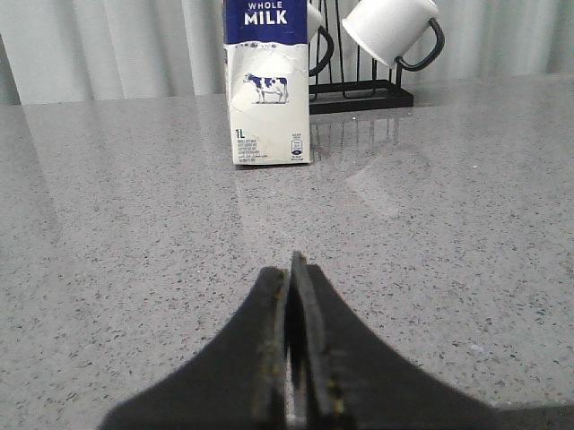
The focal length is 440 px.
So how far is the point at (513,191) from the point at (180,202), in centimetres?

Estimated: 26.7cm.

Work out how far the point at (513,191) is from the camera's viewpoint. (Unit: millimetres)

Its depth is about 346mm.

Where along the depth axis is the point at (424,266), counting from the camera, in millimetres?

The depth is 263mm.

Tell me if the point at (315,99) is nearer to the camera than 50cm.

No

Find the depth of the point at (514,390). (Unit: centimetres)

The depth is 18.1cm.

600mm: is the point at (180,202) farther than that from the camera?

No

